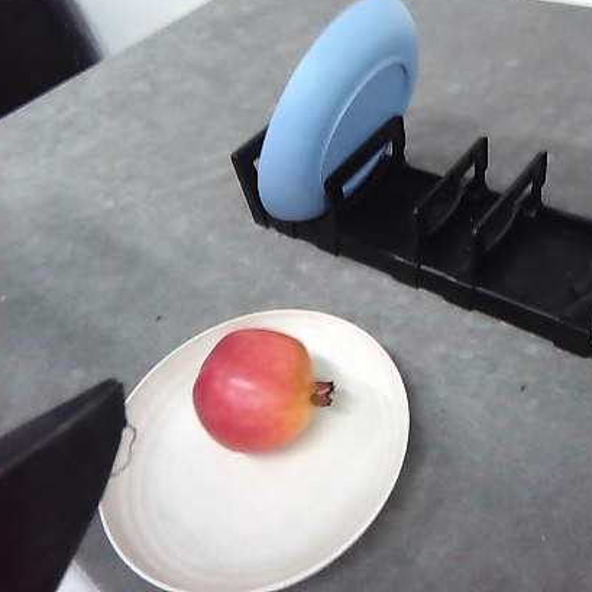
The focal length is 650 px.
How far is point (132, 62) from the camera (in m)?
0.909
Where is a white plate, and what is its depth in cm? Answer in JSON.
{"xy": [201, 516], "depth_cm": 40.3}
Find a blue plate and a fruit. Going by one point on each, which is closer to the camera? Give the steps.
Blue plate: pixel (352, 81), depth ≈ 46.6 cm
Fruit: pixel (256, 390), depth ≈ 39.8 cm
Depths: 39.8 < 46.6
Answer: fruit
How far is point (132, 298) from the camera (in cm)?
56.5
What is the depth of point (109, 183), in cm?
70.2
